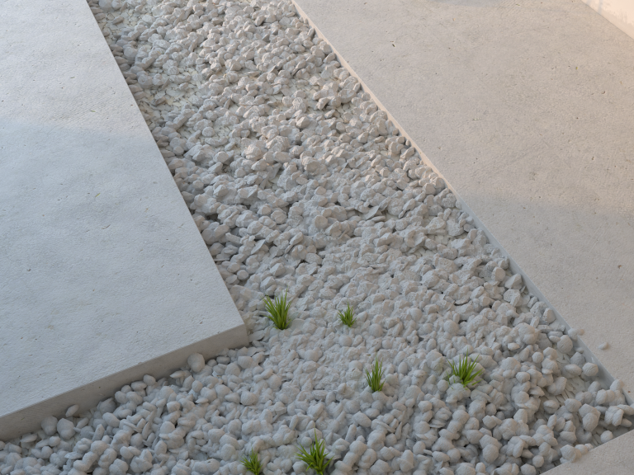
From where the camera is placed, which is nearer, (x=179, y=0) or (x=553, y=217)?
(x=553, y=217)

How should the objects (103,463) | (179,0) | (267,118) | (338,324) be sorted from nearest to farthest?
(103,463)
(338,324)
(267,118)
(179,0)

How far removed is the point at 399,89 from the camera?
2.81 m

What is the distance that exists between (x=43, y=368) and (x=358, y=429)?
2.82 ft

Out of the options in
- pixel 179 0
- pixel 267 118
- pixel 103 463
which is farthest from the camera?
pixel 179 0

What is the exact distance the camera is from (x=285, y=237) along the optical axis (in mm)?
2299

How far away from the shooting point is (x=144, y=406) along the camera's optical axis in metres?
1.89

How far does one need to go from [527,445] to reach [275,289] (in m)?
0.85

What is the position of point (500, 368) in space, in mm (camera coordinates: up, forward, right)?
(-355, 1954, 498)

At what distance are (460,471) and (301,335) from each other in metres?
0.58

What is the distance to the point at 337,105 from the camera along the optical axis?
2828 millimetres

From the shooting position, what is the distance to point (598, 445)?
72.2 inches

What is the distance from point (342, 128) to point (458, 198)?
56 centimetres

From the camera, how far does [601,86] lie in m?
2.77

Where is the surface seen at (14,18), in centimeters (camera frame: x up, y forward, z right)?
(92, 317, -128)

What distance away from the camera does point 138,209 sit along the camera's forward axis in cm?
234

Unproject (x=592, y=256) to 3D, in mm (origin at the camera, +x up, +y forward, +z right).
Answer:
(-59, 2201, 833)

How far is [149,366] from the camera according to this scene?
1962 millimetres

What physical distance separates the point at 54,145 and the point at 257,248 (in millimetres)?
866

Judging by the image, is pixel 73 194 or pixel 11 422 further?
pixel 73 194

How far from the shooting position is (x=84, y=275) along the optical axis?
217cm

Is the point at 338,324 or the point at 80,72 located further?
the point at 80,72

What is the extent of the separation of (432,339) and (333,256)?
0.42 m
